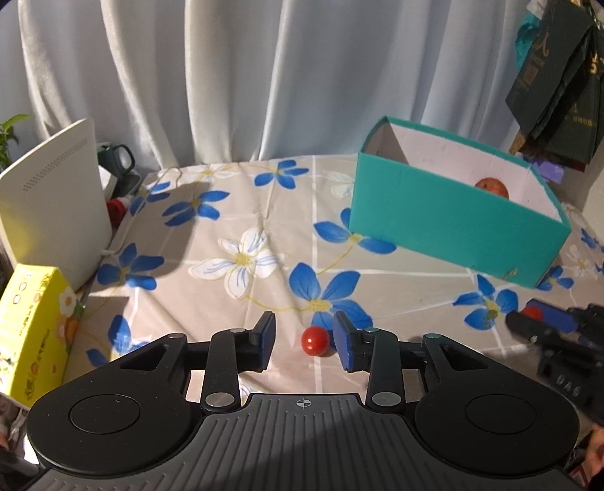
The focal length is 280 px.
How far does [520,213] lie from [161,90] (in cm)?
56.7

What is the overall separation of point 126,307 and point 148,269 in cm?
5.8

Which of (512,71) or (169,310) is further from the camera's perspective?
(512,71)

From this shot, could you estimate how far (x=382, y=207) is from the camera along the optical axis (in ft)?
1.05

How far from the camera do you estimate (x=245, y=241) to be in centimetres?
34.2

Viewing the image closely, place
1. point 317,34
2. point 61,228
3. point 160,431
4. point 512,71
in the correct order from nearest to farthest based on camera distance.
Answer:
point 160,431 → point 61,228 → point 317,34 → point 512,71

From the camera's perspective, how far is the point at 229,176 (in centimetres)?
46.9

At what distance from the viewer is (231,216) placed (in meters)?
0.38

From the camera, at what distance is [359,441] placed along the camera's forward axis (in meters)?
0.05

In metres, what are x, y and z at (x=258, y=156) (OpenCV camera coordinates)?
(-0.084, -0.176, 0.515)

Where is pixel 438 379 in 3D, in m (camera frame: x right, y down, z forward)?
(0.038, 0.036, 0.066)

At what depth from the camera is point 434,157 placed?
1.441ft

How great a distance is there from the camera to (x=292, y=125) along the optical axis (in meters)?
0.48

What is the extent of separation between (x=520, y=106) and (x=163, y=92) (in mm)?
701

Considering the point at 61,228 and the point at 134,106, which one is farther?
the point at 134,106

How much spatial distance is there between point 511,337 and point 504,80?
60.1cm

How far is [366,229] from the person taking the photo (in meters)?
0.35
